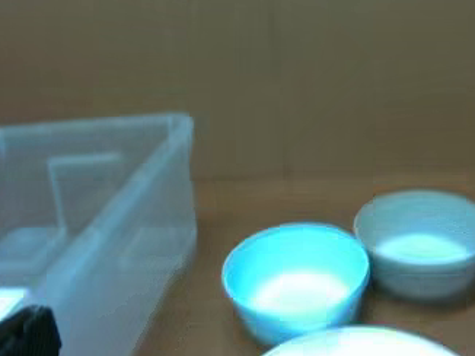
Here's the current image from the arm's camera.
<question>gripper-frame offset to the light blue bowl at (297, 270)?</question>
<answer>Right by 1.9 cm, down by 20.9 cm and forward by 29.4 cm</answer>
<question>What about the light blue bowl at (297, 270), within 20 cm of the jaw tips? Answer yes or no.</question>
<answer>No</answer>
